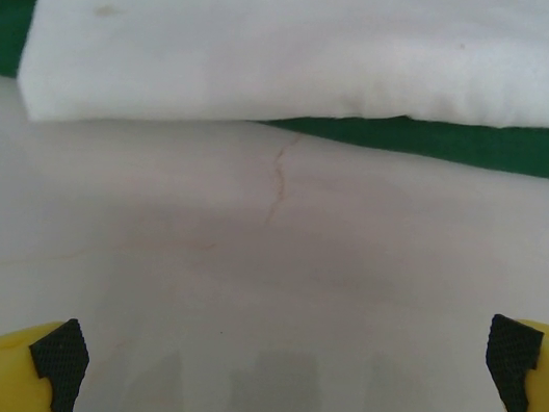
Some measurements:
[request] Quick one: depth of the surface at (272, 130)?
[a] 6.0 centimeters
[b] 17.6 centimeters
[c] 10.3 centimeters
[d] 30.2 centimeters
[reply] [b]
[request] The surface at (178, 157) vs the surface at (237, 395): is the first one nearer the camera?
[a] Yes
[b] No
[reply] [b]
[request] please estimate depth for the surface at (426, 410)
[a] 13.4 centimeters
[b] 7.0 centimeters
[reply] [a]
[request] distance camera the green t-shirt at pixel (464, 138)
[a] 9.3 centimeters
[b] 15.7 centimeters
[reply] [b]
[request] The surface at (237, 395) to the green t-shirt at pixel (464, 138), how far?
[a] 6.9 centimeters
[b] 12.5 centimeters
[c] 3.8 centimeters
[d] 22.5 centimeters
[reply] [b]
